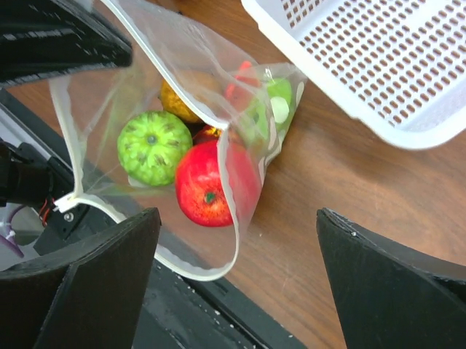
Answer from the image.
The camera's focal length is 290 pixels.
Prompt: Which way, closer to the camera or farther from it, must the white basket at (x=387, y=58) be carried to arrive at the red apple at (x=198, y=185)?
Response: closer

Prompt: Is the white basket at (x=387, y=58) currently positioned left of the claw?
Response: no

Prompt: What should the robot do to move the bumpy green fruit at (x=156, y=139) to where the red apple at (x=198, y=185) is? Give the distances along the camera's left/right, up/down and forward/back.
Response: right by 4.5 cm, down by 4.1 cm, back by 3.8 cm

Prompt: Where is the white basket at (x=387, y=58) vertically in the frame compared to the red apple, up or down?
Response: up

